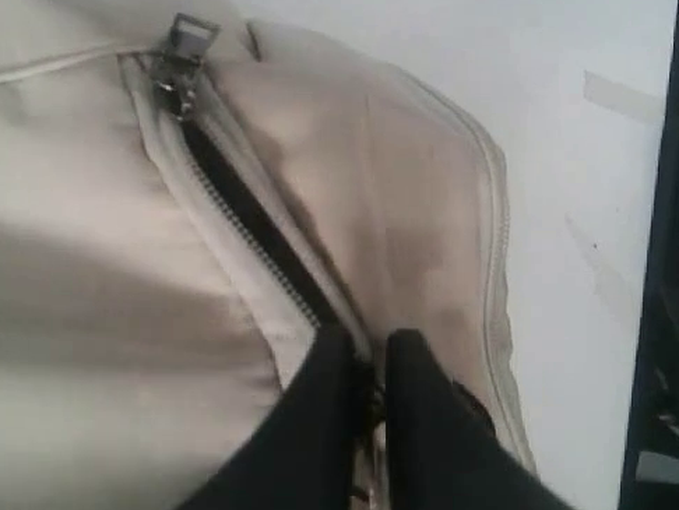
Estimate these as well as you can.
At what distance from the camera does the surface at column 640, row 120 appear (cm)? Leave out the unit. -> 41.2
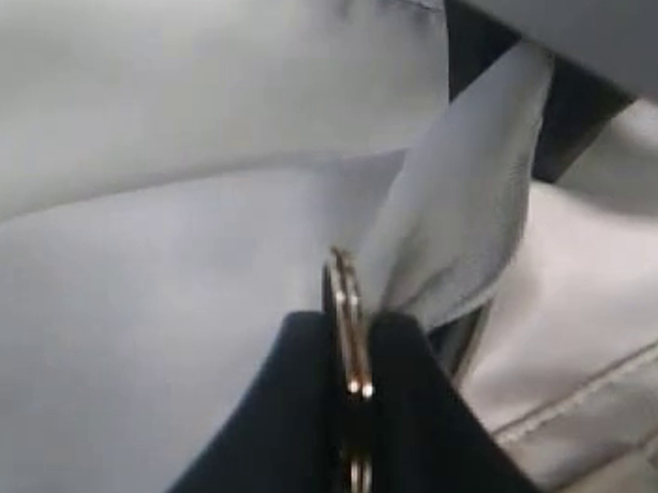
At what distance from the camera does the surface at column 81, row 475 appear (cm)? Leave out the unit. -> 18.7
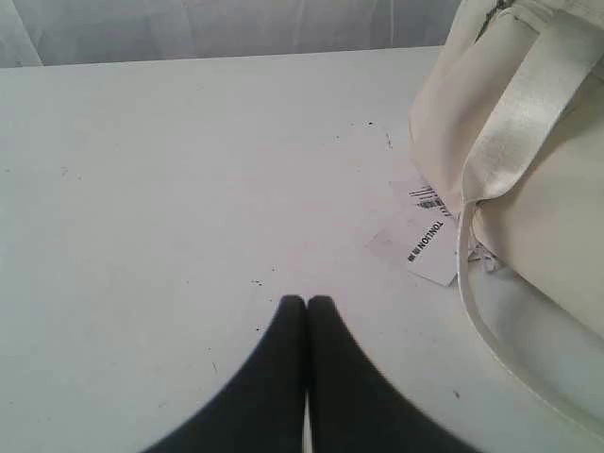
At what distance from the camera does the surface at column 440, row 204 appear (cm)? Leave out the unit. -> 37.8
